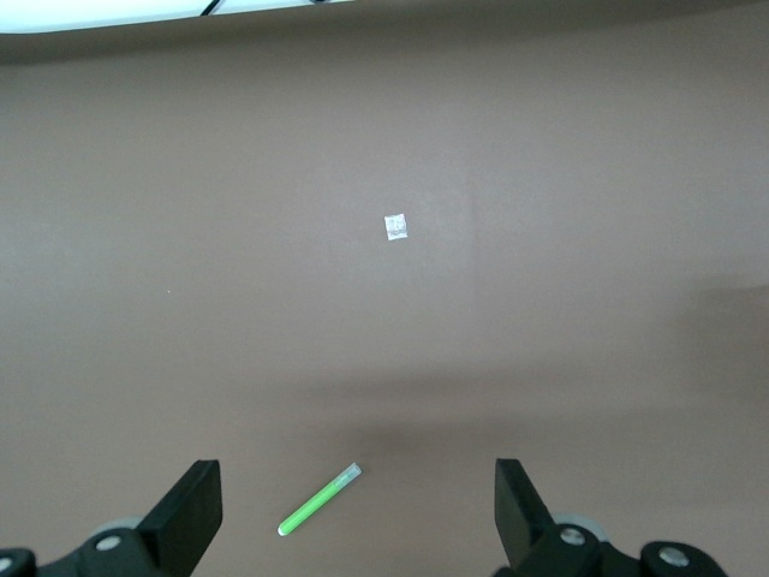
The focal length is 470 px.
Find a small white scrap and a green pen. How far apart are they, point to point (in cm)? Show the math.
Small white scrap: pixel (393, 222), depth ≈ 57.1 cm
Green pen: pixel (325, 495), depth ≈ 58.2 cm
Difference across the image ≈ 35.1 cm
Depth difference = 58.2 − 57.1 = 1.1 cm
Distance = √(difference across the image² + depth difference²) = √(35.1² + 1.1²) = 35.1 cm
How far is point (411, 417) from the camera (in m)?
0.580
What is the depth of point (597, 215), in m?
0.551
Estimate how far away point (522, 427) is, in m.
0.569
